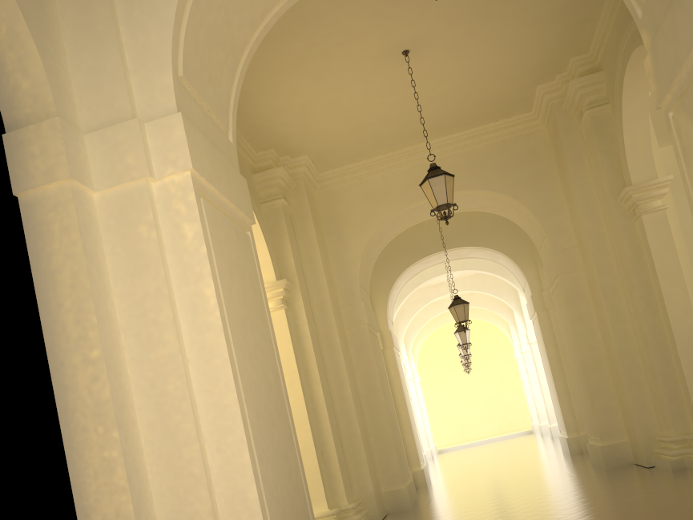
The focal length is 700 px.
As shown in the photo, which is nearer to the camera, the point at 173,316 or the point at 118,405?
the point at 118,405

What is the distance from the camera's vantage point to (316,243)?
1278cm

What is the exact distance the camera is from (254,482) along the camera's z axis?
458 centimetres

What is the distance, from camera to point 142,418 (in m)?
4.72

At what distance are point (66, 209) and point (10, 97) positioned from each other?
892 mm

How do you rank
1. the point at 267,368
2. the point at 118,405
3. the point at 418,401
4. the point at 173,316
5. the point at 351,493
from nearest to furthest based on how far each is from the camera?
1. the point at 118,405
2. the point at 173,316
3. the point at 267,368
4. the point at 351,493
5. the point at 418,401

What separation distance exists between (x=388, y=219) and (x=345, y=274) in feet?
4.35

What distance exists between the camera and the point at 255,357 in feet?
17.8

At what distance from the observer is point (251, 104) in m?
10.8

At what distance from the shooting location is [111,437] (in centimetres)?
441

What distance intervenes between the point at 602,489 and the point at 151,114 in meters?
8.05

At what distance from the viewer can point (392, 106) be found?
471 inches

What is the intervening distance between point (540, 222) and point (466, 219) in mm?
4891

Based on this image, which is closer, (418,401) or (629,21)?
(629,21)

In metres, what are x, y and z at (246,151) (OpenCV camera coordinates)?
(-1.65, -1.74, 12.00)

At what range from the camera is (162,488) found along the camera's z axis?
181 inches

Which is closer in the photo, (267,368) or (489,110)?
(267,368)

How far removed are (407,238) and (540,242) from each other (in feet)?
15.9

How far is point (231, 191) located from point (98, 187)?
3.89 feet

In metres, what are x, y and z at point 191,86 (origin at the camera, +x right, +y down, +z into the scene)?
(-1.19, -1.32, 5.70)

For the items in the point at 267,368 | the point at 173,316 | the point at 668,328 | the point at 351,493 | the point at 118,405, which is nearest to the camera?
the point at 118,405

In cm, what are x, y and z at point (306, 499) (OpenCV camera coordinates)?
(-34, 204, 577)

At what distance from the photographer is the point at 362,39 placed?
9897mm
